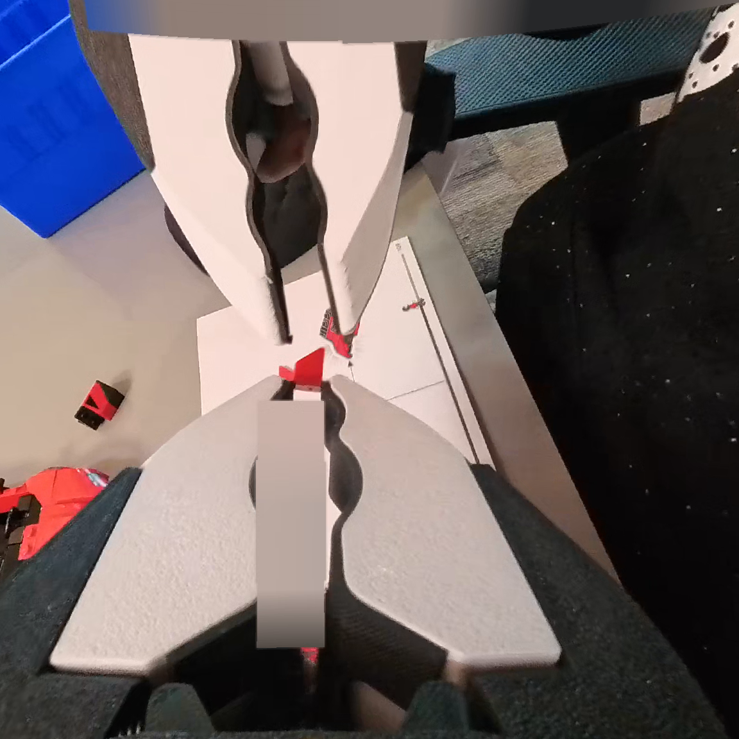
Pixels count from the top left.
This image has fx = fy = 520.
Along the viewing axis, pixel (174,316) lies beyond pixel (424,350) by 6 cm.
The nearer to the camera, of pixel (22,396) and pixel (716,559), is pixel (716,559).
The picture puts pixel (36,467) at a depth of 27 cm.
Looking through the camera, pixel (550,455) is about 20 cm away.
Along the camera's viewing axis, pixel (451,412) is 22 cm out.
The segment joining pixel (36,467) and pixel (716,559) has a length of 31 cm.
